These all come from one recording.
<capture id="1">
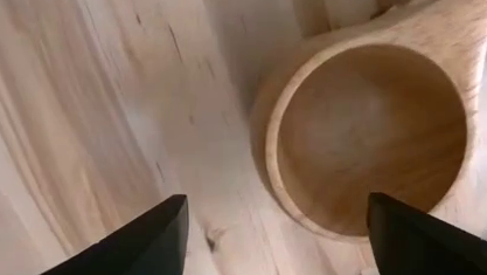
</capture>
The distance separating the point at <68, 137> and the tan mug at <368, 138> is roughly 15.9 cm.
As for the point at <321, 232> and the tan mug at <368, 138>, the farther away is the tan mug at <368, 138>.
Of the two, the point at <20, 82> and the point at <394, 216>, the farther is the point at <20, 82>.
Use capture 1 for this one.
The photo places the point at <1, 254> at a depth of 21.1 cm.
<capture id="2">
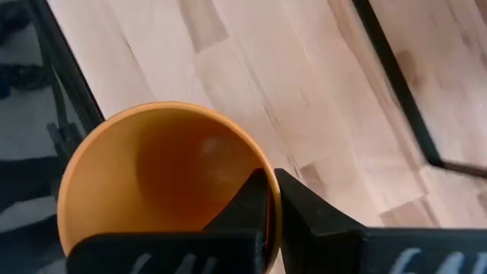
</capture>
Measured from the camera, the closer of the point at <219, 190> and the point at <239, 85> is the point at <219, 190>.
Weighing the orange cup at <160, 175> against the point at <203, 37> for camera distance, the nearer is the orange cup at <160, 175>.
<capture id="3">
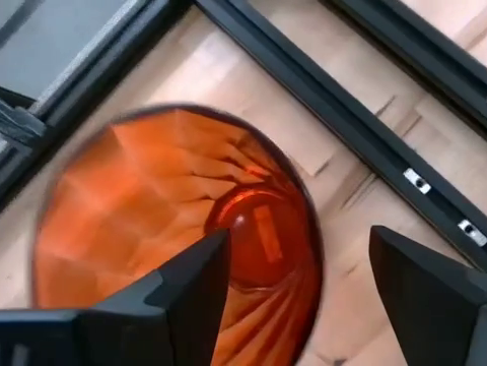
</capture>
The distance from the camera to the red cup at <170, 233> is 21.8 cm.
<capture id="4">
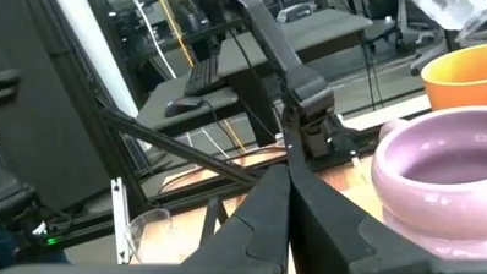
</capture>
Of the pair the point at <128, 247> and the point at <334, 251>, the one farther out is the point at <128, 247>.
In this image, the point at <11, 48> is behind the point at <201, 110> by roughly 167.4 cm.
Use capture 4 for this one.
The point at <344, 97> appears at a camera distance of 334.4 cm.
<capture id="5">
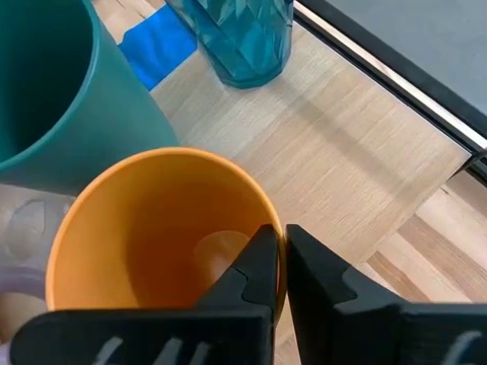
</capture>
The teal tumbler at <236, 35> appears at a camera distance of 18.3 cm.
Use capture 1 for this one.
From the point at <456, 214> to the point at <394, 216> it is 20.4 cm.
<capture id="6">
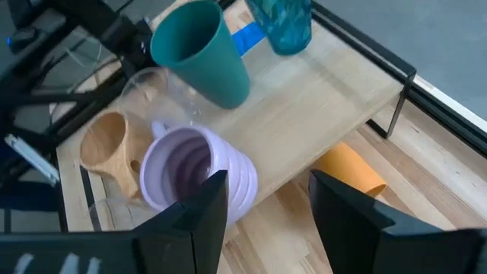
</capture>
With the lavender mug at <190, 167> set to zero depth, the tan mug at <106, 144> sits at 8.6 cm.
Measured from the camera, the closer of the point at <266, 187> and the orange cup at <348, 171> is the point at <266, 187>.
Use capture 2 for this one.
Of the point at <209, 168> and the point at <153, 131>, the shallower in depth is the point at <153, 131>.
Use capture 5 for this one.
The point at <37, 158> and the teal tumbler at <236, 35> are 12.1 cm apart.
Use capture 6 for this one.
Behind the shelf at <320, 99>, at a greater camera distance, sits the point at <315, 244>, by 7.2 cm.
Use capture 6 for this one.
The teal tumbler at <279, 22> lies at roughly 29.2 cm from the camera.
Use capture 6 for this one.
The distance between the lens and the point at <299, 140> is 29.6 cm.
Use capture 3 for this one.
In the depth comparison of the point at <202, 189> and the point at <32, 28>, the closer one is the point at <202, 189>.
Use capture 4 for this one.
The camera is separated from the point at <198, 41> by 359.3 cm.
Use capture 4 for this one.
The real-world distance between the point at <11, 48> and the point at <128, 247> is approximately 269.1 cm.
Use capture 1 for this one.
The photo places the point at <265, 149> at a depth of 15.2 cm.
